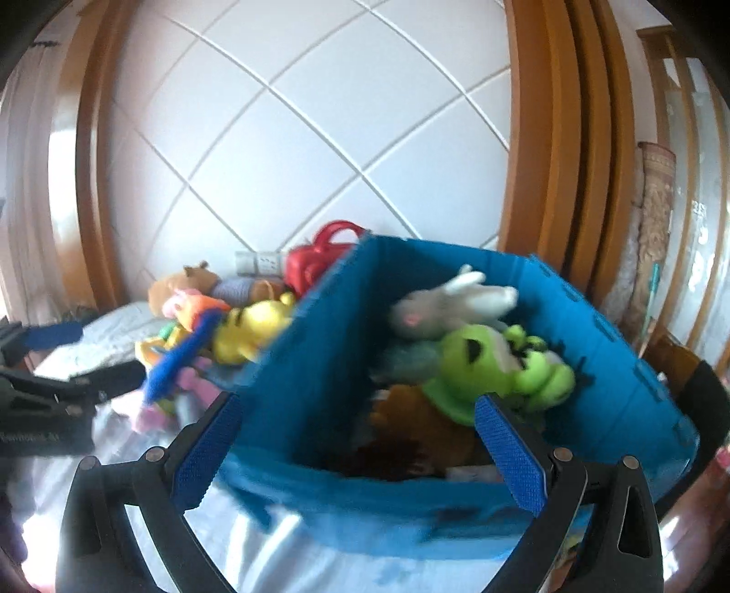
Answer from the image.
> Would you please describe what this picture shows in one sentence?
A gripper is held in front of an open container of soft toys on a pale-covered surface, with more colourful toys piled to the left and a white panelled wall with wooden trim behind.
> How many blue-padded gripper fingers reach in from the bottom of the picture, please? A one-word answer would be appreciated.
Two
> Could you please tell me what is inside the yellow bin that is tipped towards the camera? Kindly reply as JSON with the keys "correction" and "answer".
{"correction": "The bin is blue, not yellow.", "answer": "It holds several plush toys, including a bright green one and a pale one."}
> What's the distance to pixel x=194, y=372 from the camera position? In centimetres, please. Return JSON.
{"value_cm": 43}
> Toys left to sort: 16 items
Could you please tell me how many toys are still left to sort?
16 items left
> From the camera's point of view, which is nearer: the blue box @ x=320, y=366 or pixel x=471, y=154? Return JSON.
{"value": "blue box @ x=320, y=366"}
